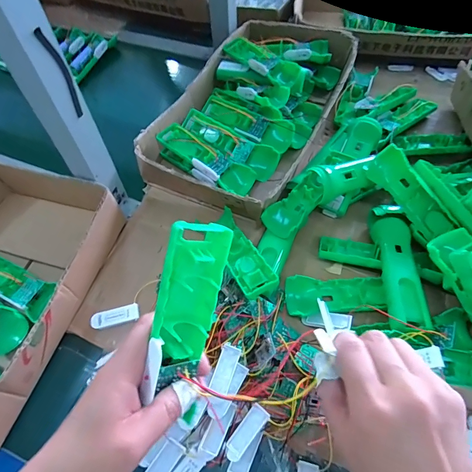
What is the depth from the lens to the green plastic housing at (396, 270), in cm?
42.3
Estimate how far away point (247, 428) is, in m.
0.351
